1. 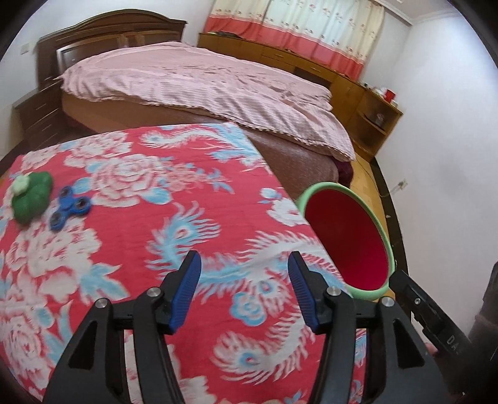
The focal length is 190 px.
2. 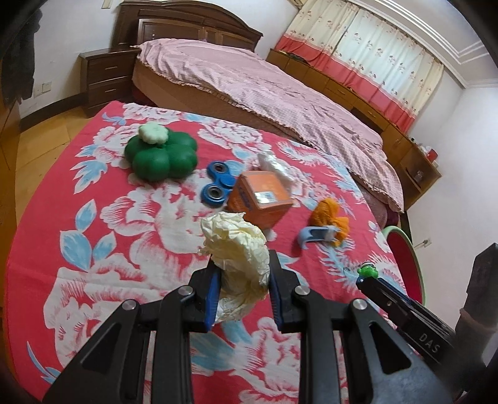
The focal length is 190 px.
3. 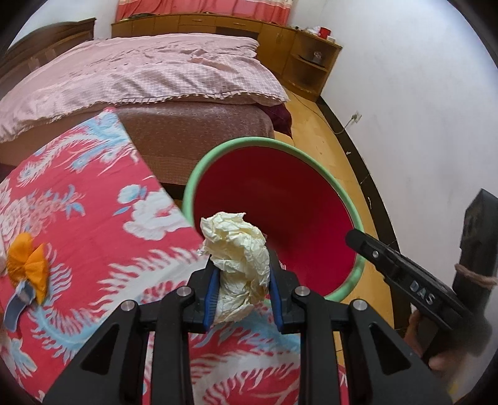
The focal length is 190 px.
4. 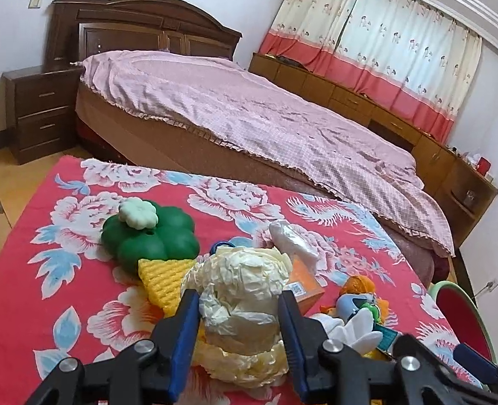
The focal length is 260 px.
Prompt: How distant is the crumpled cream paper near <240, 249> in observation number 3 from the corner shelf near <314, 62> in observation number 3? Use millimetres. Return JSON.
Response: {"estimate_mm": 2446}

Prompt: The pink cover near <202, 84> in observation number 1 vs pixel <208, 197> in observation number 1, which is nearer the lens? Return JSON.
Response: {"estimate": "pixel <208, 197> in observation number 1"}

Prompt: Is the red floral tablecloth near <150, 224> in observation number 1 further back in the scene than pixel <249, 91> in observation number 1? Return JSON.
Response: {"estimate": false}

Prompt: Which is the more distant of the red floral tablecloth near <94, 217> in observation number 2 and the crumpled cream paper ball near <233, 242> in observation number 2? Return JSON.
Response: {"estimate": "red floral tablecloth"}

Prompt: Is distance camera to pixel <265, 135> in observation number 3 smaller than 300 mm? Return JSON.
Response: {"estimate": false}

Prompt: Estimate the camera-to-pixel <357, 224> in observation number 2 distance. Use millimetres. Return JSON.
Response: {"estimate_mm": 296}

